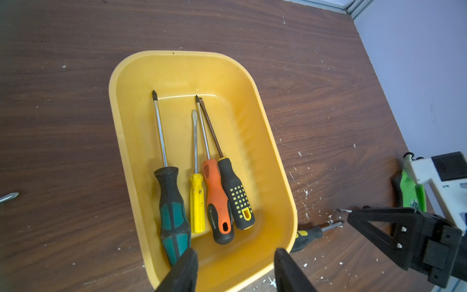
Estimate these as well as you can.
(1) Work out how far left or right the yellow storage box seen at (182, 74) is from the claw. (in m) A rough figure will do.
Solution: left: 0.07 m
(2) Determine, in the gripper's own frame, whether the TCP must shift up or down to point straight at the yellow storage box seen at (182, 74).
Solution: up
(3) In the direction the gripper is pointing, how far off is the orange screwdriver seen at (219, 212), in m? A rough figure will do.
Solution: 0.09 m
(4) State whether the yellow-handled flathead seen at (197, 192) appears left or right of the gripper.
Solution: left
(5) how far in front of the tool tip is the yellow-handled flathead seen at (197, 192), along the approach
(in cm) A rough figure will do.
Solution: 10 cm
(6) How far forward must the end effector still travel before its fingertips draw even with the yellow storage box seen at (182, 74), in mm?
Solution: 184 mm
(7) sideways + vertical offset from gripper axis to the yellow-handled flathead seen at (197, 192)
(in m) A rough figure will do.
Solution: left: 0.05 m, down: 0.04 m
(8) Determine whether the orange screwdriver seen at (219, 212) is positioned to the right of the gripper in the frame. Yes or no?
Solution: no
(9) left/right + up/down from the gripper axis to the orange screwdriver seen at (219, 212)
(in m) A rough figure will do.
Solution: left: 0.02 m, down: 0.06 m
